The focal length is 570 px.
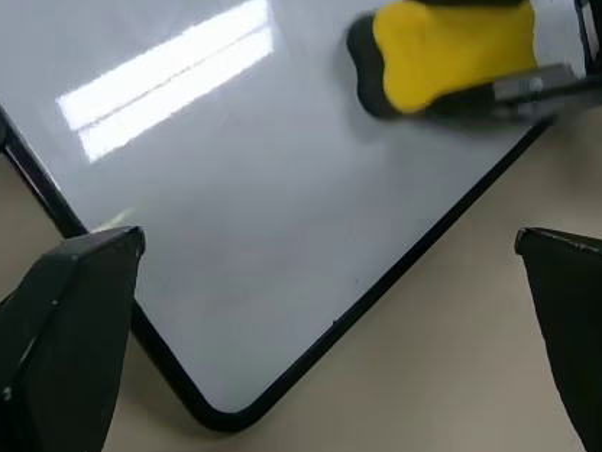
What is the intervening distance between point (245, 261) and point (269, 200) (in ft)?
0.064

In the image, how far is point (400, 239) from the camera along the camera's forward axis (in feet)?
0.608

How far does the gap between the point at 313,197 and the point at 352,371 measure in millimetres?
56

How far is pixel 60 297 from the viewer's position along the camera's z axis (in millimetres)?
69

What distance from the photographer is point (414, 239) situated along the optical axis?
0.616 feet

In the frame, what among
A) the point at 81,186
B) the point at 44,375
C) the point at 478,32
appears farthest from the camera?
the point at 478,32

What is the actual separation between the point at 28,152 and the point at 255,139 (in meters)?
0.061

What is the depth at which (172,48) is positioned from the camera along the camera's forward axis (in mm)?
154

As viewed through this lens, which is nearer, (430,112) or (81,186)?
(81,186)

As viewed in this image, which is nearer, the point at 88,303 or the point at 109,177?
the point at 88,303

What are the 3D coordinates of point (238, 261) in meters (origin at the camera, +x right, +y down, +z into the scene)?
(-0.017, 0.010, 0.157)

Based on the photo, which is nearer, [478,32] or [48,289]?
[48,289]

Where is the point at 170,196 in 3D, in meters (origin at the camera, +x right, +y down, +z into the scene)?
(-0.035, -0.008, 0.150)

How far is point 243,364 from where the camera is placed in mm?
154

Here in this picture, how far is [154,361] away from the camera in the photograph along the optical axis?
0.145 metres

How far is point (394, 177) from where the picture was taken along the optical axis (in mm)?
189

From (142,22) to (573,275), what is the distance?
0.122 m

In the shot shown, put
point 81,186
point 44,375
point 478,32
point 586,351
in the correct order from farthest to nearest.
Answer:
point 478,32
point 81,186
point 586,351
point 44,375

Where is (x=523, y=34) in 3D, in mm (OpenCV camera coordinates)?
(74, -64, 188)

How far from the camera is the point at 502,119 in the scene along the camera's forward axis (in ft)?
0.609

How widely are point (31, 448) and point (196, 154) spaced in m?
0.103

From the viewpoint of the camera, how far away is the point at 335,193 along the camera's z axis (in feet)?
0.579

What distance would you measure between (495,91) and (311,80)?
5.8 cm
